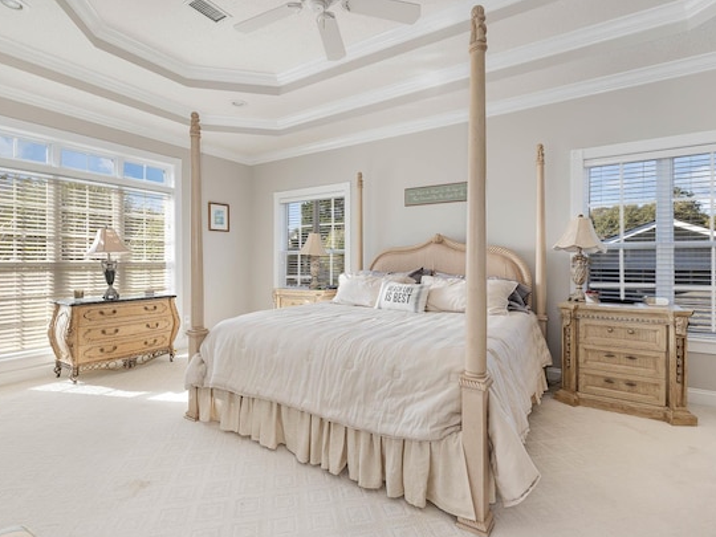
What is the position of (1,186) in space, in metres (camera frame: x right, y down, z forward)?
(-3.41, -0.79, 3.66)

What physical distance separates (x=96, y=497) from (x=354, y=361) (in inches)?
57.7

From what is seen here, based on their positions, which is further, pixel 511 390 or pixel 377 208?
pixel 377 208

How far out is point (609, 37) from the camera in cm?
283

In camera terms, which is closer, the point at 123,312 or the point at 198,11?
the point at 198,11

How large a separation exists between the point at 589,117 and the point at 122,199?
5125 millimetres

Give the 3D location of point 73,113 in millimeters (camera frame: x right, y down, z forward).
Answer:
(-3001, -1637, 4027)

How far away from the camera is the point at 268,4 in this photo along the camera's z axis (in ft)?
9.15

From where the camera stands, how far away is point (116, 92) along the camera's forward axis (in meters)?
3.80

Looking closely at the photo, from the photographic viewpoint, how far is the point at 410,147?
4.50 meters

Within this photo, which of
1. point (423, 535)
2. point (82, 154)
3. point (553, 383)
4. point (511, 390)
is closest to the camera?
point (423, 535)

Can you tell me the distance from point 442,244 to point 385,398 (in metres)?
2.53

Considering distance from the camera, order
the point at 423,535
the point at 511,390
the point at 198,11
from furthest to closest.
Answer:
the point at 198,11 → the point at 511,390 → the point at 423,535

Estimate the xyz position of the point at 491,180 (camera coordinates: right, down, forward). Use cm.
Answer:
(140, -92, 396)

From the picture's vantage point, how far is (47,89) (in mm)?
3612

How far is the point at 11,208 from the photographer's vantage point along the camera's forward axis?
3720 mm

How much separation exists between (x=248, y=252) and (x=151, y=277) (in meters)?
1.51

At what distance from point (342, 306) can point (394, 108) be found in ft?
7.08

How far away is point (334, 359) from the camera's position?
214 cm

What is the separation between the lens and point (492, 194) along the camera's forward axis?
3949 mm

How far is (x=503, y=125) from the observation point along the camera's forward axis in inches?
153

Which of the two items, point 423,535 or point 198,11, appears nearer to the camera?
point 423,535

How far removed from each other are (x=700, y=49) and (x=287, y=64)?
3.43 metres
